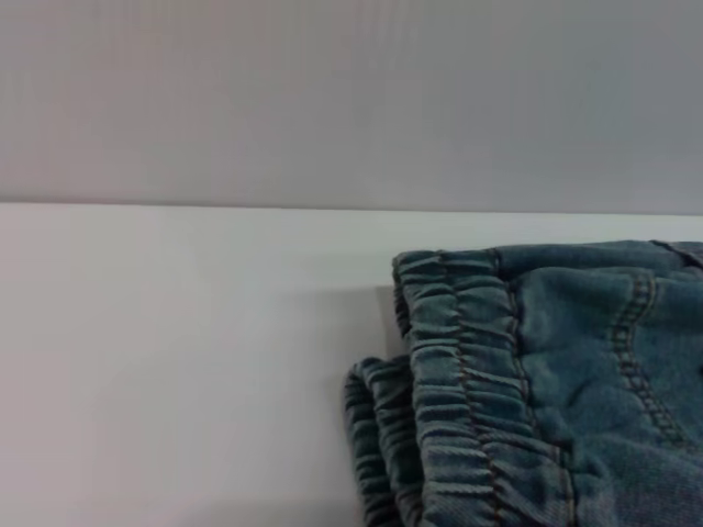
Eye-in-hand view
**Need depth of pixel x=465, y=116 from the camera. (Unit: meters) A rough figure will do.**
About 0.32 meters.

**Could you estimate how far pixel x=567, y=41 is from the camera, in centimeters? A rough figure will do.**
Somewhere near 30 centimeters.

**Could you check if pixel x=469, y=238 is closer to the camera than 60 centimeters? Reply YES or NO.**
YES

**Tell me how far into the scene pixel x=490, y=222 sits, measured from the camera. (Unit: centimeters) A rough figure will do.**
The depth is 35 centimeters.

